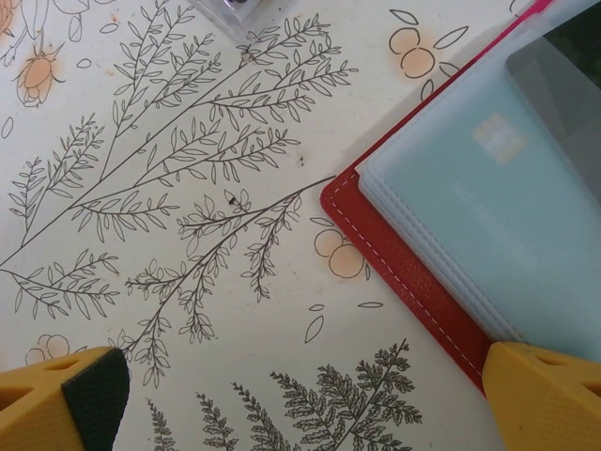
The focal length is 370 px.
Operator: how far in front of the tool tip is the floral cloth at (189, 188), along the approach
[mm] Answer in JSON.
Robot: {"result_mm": 45}
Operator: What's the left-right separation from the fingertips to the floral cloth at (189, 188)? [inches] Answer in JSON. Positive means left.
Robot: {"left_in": 1.5}
